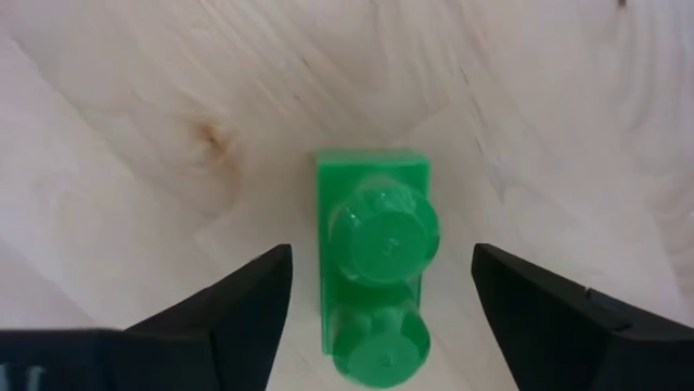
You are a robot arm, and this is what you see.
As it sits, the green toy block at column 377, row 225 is 38 mm tall.
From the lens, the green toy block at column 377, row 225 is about 81 mm away.
